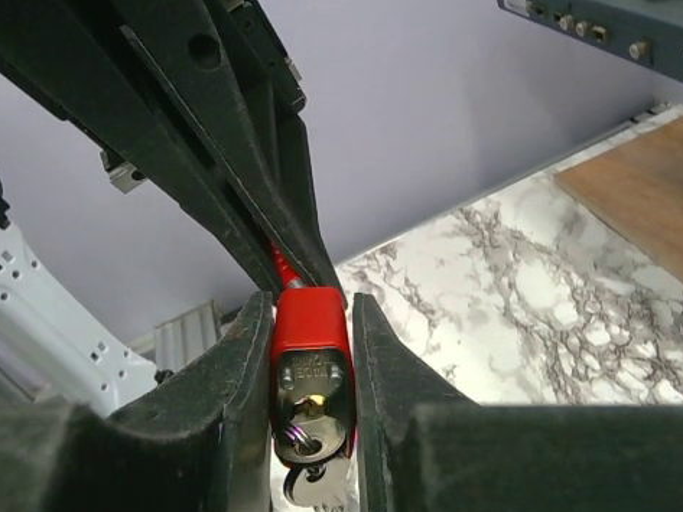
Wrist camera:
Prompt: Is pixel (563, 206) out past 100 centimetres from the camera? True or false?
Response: False

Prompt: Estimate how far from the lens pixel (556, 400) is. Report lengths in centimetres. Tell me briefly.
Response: The distance from the camera to pixel (556, 400) is 53.0 centimetres.

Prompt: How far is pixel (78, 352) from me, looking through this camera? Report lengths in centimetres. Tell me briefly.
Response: Pixel (78, 352) sits 45.6 centimetres from the camera.

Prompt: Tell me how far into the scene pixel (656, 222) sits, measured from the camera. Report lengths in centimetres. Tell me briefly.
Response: Looking through the camera, pixel (656, 222) is about 63.5 centimetres away.

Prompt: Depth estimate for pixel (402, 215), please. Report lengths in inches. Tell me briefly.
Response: The distance between the lens and pixel (402, 215) is 33.4 inches.

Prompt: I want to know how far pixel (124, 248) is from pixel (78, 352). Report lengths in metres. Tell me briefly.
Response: The Euclidean distance from pixel (124, 248) to pixel (78, 352) measures 0.324 metres.

